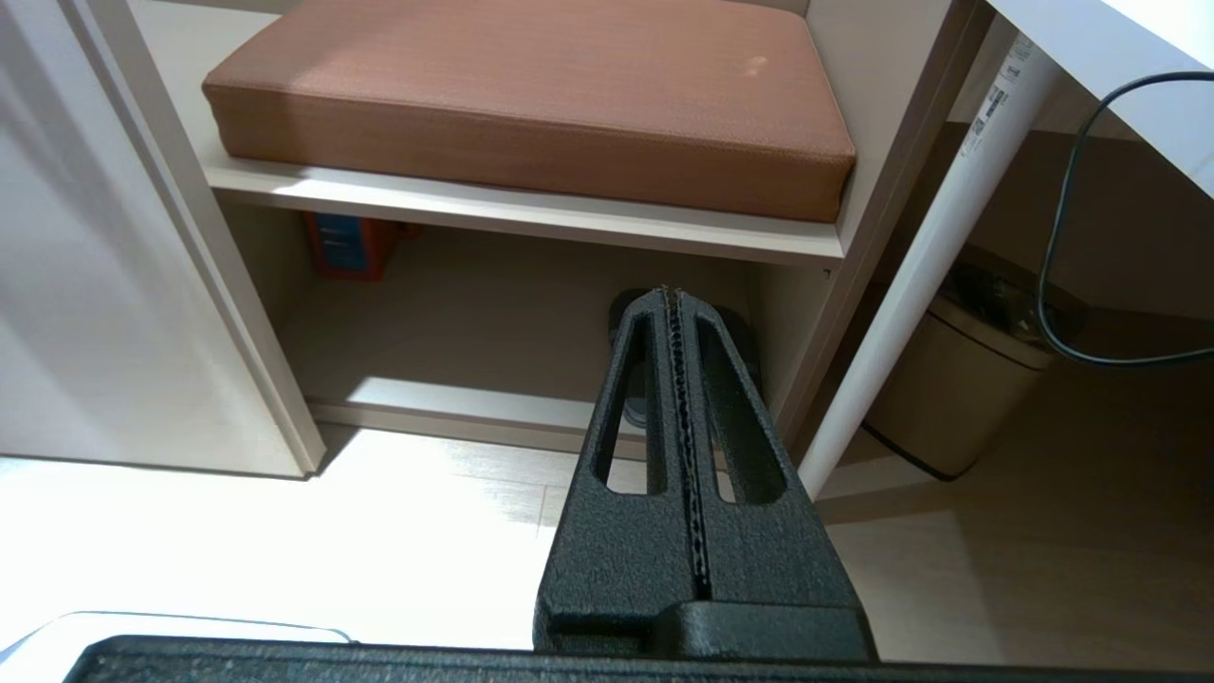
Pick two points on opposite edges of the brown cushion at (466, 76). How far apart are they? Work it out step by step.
True span ≈ 67.5 cm
Opposite edges: (235, 51), (841, 118)
Apparent span = √((841 − 235)² + (118 − 51)²) = 610 px
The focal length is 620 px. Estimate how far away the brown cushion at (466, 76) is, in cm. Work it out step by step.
Distance from the camera = focal length × true span ÷ apparent span = 620 × 67.5 ÷ 610 = 68.6 cm
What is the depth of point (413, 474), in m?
0.917
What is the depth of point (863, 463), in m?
0.984
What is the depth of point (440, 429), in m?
0.954
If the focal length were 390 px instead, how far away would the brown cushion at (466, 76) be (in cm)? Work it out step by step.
Distance from the camera = focal length × true span ÷ apparent span = 390 × 67.5 ÷ 610 = 43.2 cm
